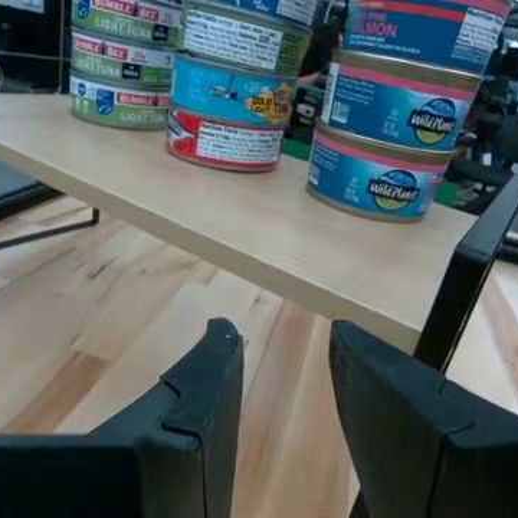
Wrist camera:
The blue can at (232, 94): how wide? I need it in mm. About 26 mm
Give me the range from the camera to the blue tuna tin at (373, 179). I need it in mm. About 221 mm
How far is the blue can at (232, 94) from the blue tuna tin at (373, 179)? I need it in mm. About 83 mm
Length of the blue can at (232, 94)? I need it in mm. About 64 mm
